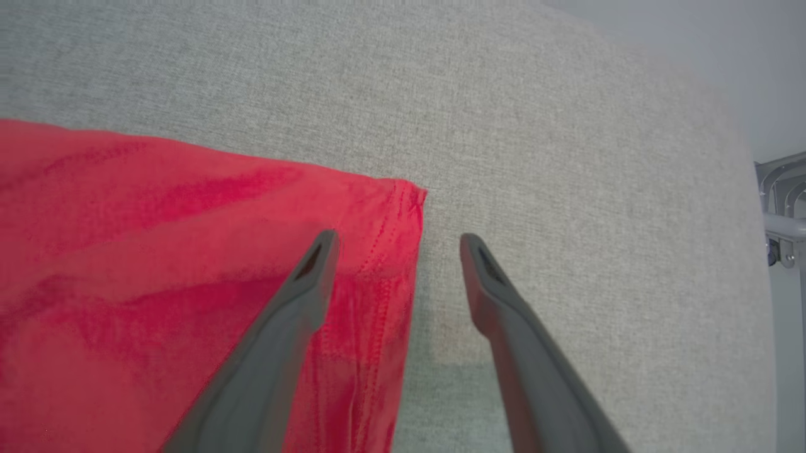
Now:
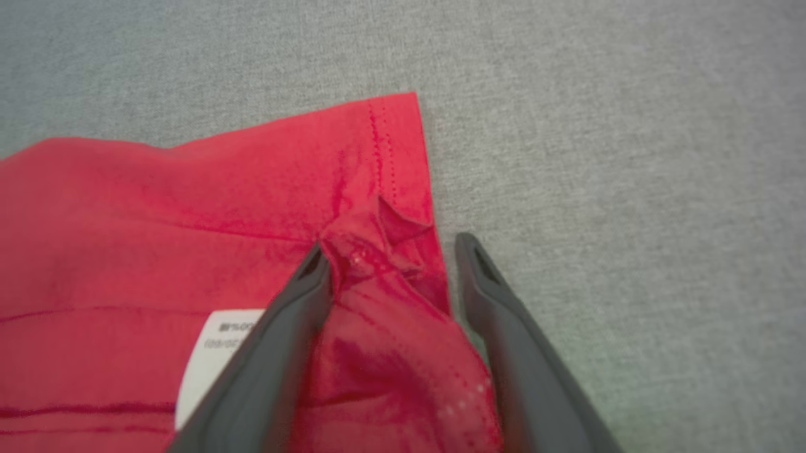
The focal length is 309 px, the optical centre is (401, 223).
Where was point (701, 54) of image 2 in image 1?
[615, 318]
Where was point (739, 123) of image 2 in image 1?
[615, 378]
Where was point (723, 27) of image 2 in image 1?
[638, 299]
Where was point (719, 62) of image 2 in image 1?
[623, 327]
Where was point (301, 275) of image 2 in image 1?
on the gripper
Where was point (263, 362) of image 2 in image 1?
on the gripper
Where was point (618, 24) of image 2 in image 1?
[575, 276]
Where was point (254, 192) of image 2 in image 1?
hidden
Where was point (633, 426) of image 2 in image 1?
out of view
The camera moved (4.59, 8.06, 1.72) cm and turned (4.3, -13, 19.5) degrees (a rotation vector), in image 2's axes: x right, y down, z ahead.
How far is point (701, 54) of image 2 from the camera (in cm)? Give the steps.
Same point in image 1: (615, 318)
Lens distortion: too large to triangulate
Depth ≈ 11.3 cm
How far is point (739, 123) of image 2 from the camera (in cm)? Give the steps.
Same point in image 1: (615, 378)
Lens distortion: too large to triangulate
Depth ≈ 10.4 cm
